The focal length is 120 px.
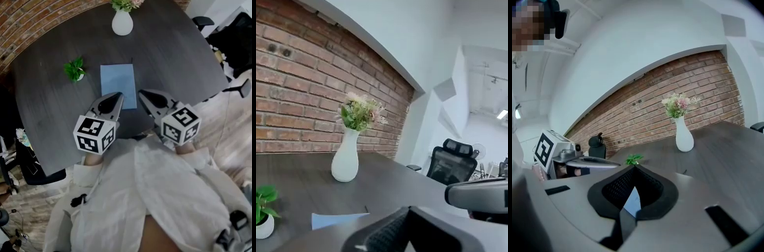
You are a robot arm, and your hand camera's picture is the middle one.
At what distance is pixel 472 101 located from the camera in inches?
150.14

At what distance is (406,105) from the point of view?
3.770ft

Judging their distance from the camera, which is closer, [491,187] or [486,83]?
[491,187]

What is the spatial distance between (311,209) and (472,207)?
0.339 meters

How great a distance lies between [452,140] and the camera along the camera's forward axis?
46.80 inches

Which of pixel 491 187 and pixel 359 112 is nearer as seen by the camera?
pixel 491 187

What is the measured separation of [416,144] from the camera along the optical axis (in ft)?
3.561

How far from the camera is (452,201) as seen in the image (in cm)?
8.9

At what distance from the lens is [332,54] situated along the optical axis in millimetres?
579

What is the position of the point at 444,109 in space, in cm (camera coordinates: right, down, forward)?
(91.1, -27.5, 159.3)

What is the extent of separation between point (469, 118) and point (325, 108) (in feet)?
17.199

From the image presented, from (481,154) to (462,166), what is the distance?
400.0cm

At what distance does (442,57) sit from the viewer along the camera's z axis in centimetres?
102.1

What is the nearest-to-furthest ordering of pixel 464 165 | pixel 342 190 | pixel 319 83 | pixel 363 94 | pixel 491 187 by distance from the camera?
1. pixel 491 187
2. pixel 342 190
3. pixel 319 83
4. pixel 363 94
5. pixel 464 165

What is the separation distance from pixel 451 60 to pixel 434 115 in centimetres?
59.8

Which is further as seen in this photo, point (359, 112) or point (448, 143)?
point (448, 143)

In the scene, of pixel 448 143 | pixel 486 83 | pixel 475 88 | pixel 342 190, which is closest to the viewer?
pixel 342 190

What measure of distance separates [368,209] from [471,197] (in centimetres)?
29.7

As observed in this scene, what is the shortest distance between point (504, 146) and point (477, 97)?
2.229 m

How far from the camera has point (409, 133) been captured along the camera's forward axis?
1.143m

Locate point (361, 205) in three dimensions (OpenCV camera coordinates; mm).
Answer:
(-71, 228, 295)

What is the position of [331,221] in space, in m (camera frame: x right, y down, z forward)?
(-0.127, 0.208, 0.206)

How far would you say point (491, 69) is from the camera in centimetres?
193.9
